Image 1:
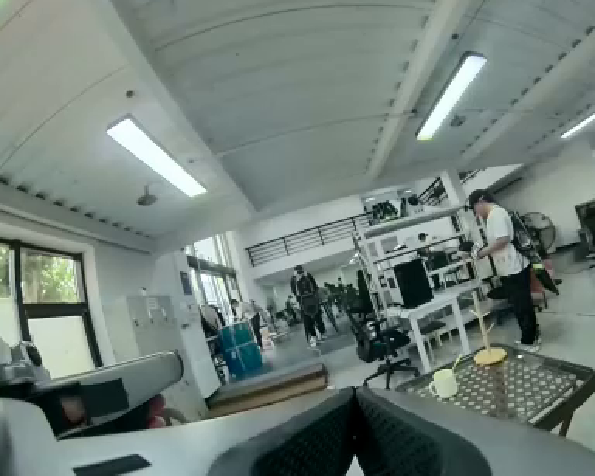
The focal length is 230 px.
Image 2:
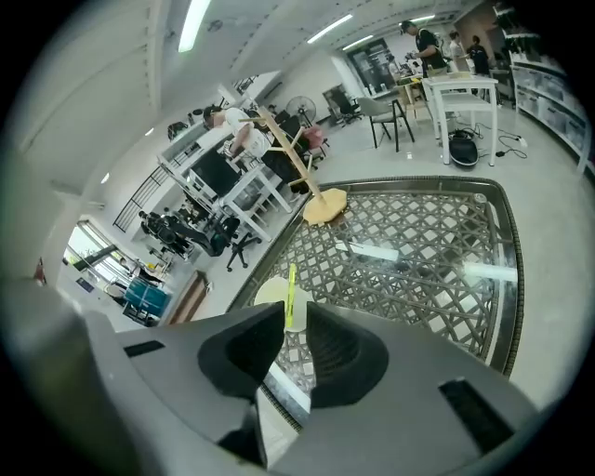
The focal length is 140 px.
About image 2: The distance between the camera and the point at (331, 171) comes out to seven feet.
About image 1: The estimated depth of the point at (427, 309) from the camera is seven feet.
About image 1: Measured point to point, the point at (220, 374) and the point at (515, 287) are seventeen feet apart.
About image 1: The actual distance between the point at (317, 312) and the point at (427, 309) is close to nine feet.
